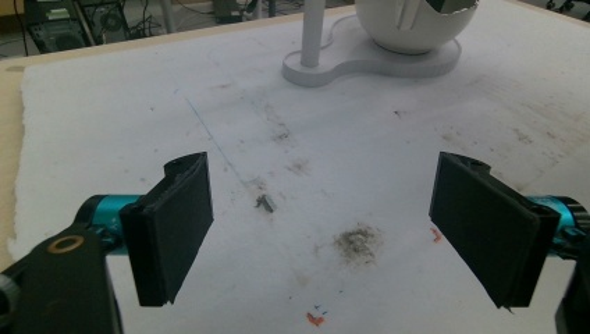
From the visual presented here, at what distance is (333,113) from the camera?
28.7 centimetres

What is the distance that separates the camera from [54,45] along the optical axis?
45.20 inches

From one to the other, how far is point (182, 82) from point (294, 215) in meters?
0.198

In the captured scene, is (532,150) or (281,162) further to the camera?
(532,150)

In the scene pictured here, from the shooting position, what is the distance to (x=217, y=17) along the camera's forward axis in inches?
79.82

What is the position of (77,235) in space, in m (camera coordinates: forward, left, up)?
(0.068, 0.049, -0.016)

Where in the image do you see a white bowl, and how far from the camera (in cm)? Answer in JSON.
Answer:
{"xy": [409, 27], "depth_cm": 31.2}

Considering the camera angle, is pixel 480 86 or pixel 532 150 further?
pixel 480 86

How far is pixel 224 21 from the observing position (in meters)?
2.020

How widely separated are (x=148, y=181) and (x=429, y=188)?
0.674ft

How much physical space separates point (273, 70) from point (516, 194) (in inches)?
11.76

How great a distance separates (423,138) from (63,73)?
0.366 meters

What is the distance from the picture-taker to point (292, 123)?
272mm

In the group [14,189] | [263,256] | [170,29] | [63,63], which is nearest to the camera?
[263,256]

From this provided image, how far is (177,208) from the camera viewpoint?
79 millimetres

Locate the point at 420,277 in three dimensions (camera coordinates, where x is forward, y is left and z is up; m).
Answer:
(0.174, -0.074, -0.065)

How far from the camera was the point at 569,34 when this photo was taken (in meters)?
0.489

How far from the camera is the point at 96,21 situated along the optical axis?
132.2 centimetres
